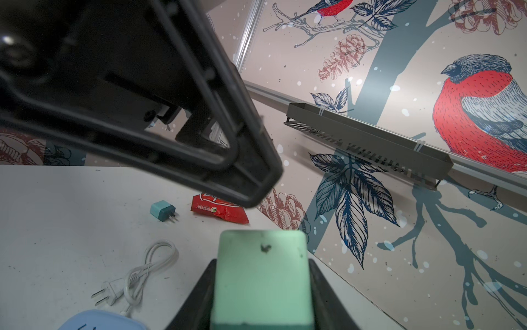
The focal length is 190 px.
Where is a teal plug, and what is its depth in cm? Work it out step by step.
Location: (162, 209)
Opposite edges: (152, 203), (170, 216)
Size in the image = √((170 − 152)² + (216 − 203)²) = 22 px
Actual size ≈ 5.3 cm
Distance from the camera = focal length × actual size ÷ size in the image = 190 × 5.3 ÷ 22 = 45.8 cm
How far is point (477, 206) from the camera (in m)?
0.449
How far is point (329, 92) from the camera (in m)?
0.661
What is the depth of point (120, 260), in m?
0.338
